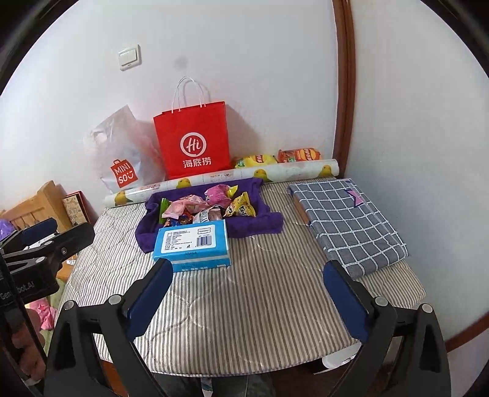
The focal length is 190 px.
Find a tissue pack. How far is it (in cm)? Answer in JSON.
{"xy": [193, 245], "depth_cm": 35.1}
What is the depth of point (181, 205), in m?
0.469
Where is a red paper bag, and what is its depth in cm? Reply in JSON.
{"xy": [193, 140], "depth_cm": 54.9}
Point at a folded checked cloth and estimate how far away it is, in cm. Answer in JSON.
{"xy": [347, 218], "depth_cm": 44.1}
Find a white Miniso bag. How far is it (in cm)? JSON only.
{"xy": [122, 152], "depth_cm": 48.9}
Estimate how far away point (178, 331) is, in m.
0.263
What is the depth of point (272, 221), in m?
0.440
